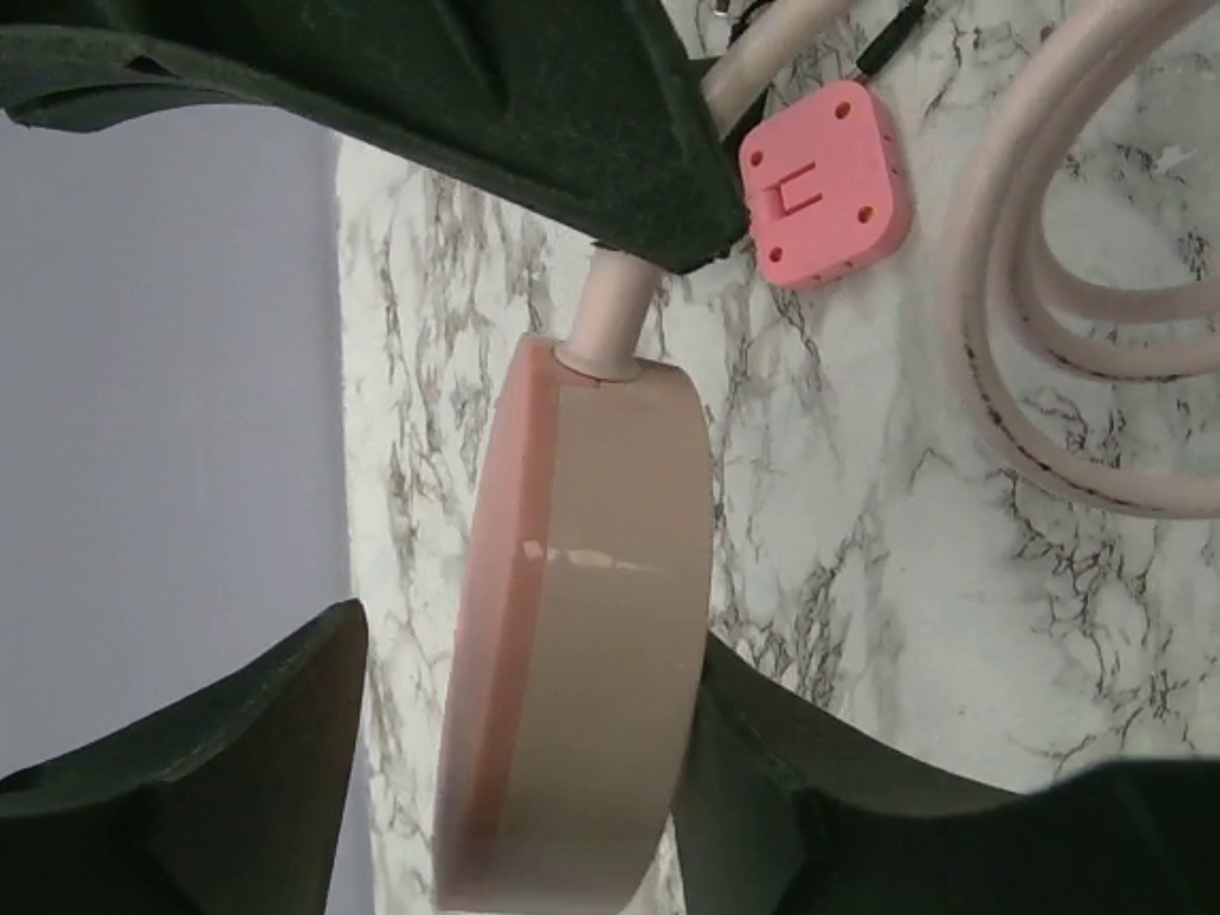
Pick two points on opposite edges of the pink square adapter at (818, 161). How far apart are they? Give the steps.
Physical size ≈ 6.8 cm
Edge pixels: (805, 99), (843, 274)
Apparent size = √((843 − 805)² + (274 − 99)²) = 179 px
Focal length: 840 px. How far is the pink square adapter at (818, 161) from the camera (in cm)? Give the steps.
Depth = focal length × physical size ÷ apparent size = 840 × 6.8 ÷ 179 = 31.9 cm
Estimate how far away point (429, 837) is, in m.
0.588
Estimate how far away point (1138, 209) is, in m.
0.246
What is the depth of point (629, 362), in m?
0.124
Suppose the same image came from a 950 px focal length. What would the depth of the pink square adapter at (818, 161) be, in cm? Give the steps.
Depth = focal length × physical size ÷ apparent size = 950 × 6.8 ÷ 179 = 36.1 cm
